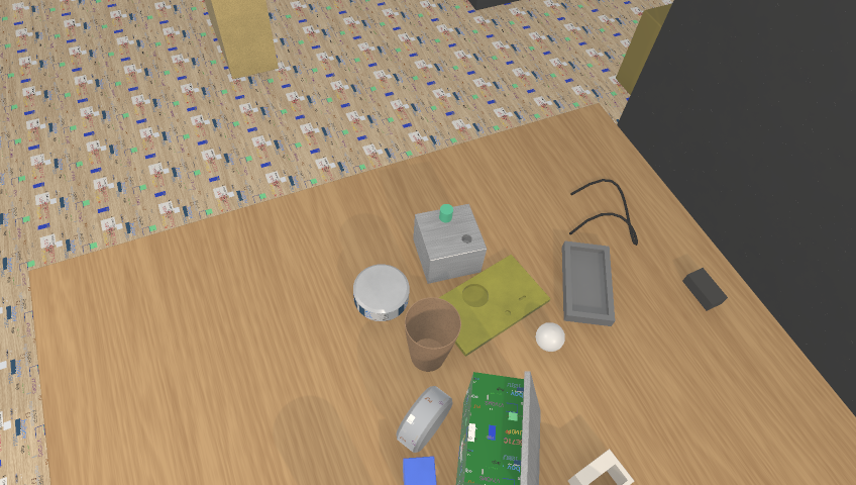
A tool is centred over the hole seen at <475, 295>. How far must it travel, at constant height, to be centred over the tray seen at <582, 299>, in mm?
184

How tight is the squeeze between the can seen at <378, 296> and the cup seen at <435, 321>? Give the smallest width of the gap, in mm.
46

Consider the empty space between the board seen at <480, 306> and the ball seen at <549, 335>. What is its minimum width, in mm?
31

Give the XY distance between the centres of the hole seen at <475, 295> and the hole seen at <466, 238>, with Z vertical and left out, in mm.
67

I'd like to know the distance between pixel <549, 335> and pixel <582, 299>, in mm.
109

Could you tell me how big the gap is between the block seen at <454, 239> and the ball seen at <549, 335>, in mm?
133

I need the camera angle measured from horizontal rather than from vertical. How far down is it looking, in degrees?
57

